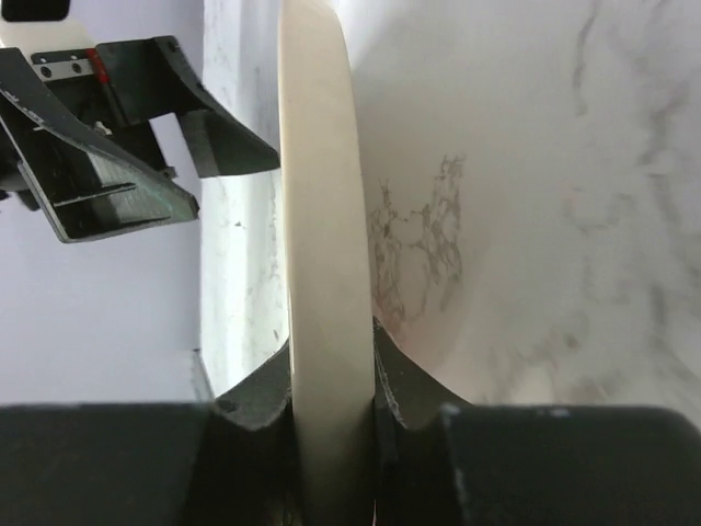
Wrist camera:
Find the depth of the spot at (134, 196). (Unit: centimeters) 22.7 cm
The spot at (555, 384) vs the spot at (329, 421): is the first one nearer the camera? no
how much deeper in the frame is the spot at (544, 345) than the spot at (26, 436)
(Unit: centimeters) 10.4 cm
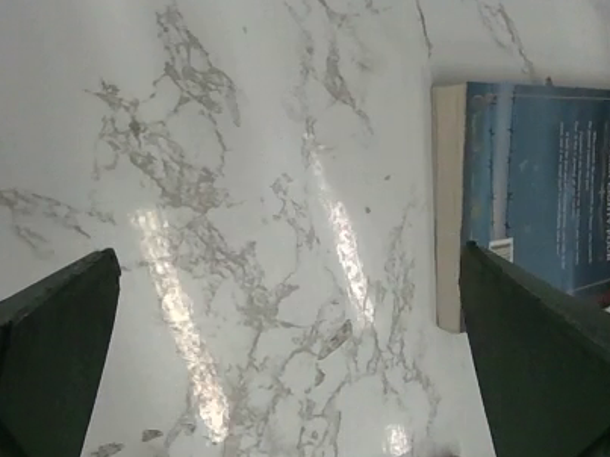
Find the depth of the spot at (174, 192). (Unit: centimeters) 26.3 cm
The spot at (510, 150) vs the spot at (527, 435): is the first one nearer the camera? no
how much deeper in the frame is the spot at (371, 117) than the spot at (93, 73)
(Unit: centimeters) 8.6 cm
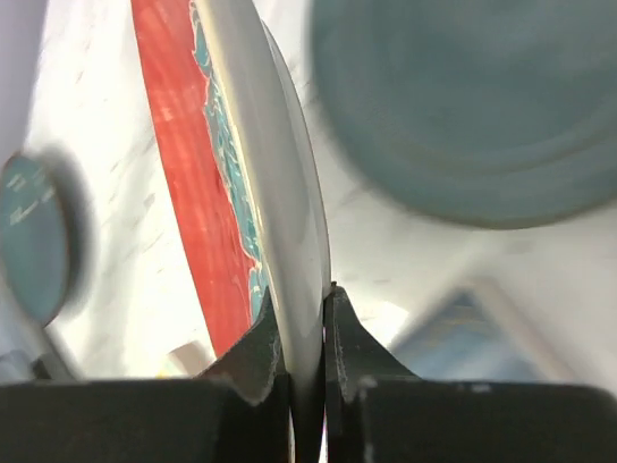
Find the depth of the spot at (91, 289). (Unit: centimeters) 52.0 cm
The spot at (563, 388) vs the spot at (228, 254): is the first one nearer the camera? yes
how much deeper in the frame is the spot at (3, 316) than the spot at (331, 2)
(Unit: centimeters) 42.2 cm
